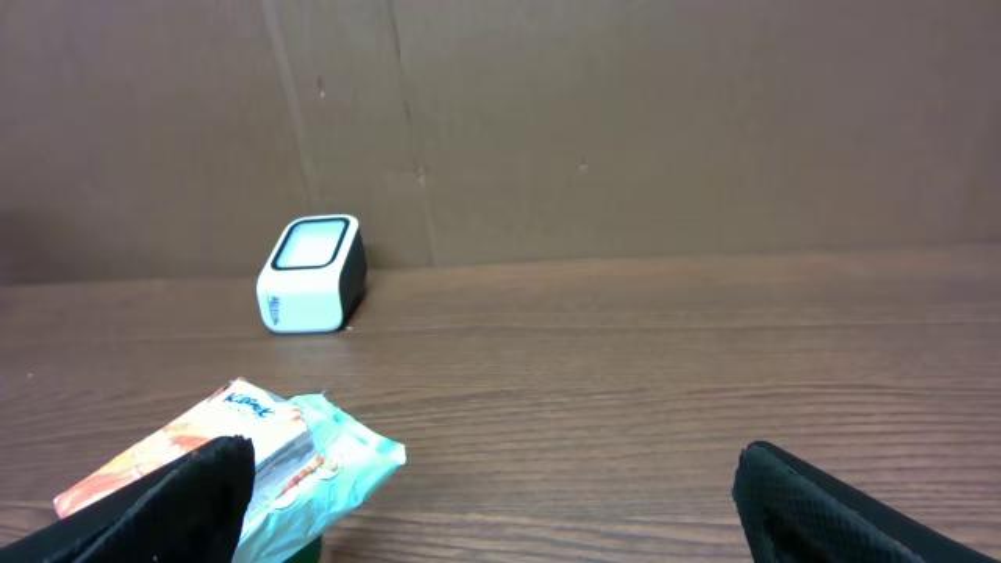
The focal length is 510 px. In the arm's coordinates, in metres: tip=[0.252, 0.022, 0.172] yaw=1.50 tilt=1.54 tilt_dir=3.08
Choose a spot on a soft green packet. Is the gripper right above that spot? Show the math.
Soft green packet: at (366, 454)
Going straight down, the gripper lands: below the image
Error right in the image ≈ -0.061 m
Error up in the image ≈ 0.084 m
Image right, in the arm's axes = (cos(yaw), sin(yaw)) = (cos(1.50), sin(1.50)) = (0.071, 0.997)
Image up, in the arm's axes = (-sin(yaw), cos(yaw)) = (-0.997, 0.071)
Move = error right × image right + error up × image up = -0.061 × (0.071, 0.997) + 0.084 × (-0.997, 0.071) = (-0.088, -0.055) m
Goal = tip + move = (0.252, 0.022) + (-0.088, -0.055) = (0.164, -0.033) m
Distance to move = √((-0.088)² + (-0.055)²) = 0.104 m
Lined up (within 0.02 m)? 0.104 ≥ 0.02, so no
